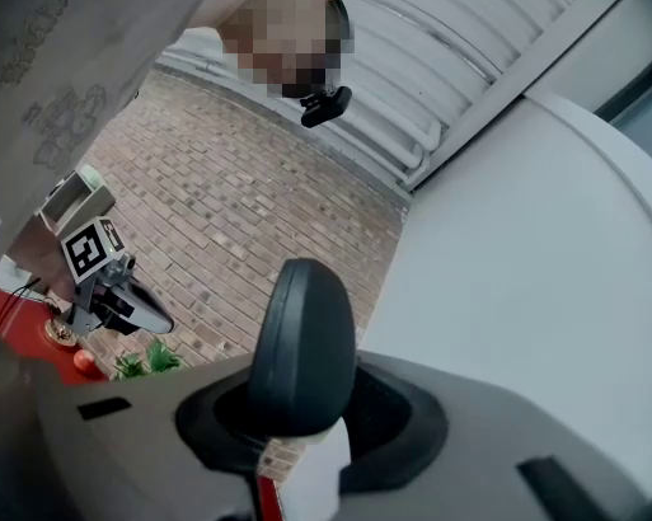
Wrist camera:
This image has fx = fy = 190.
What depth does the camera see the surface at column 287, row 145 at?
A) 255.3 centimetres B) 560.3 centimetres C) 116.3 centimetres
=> C)
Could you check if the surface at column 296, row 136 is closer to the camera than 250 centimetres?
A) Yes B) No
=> A)
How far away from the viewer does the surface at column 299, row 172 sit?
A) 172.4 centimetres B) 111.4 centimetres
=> B)
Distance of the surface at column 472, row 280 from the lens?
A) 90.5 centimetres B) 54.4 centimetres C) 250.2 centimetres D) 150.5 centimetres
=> B)
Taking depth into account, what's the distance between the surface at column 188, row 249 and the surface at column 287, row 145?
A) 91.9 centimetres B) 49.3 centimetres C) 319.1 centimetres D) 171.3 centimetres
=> A)
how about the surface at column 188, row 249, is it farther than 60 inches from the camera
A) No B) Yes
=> A)
